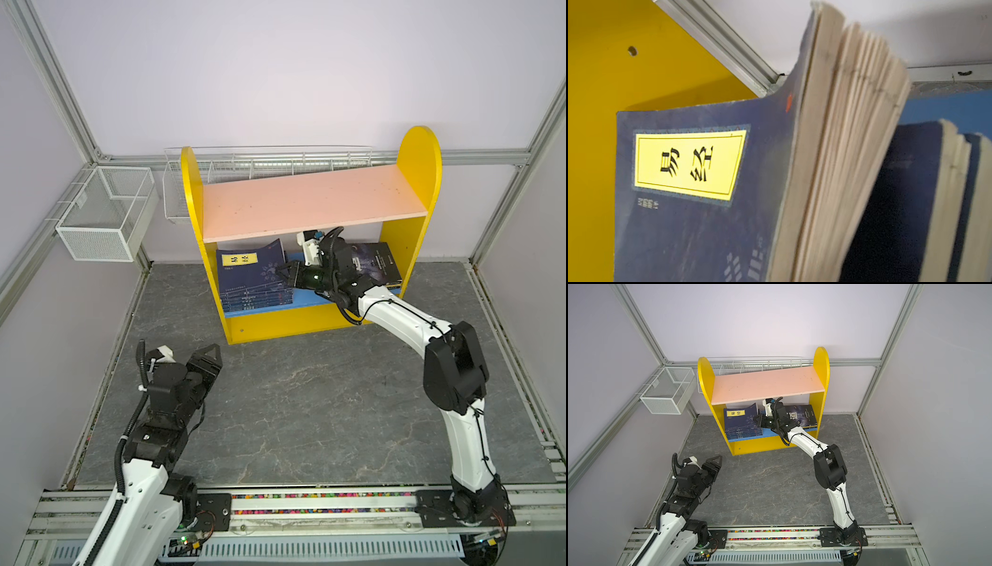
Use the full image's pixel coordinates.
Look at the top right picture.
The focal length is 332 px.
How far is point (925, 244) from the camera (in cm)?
8.4
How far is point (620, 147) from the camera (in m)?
0.210
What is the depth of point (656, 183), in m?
0.172
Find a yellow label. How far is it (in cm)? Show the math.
Pixel: (688, 163)
Endpoints: (688, 195), (691, 132)
Apparent span = √((691 - 688)² + (195 - 132)²) = 63 px
Actual span ≈ 2.7 cm
Depth = focal length × actual span / apparent span = 332 × 2.7 / 63 = 14.2 cm
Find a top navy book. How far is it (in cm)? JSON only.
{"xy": [696, 253], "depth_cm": 13.5}
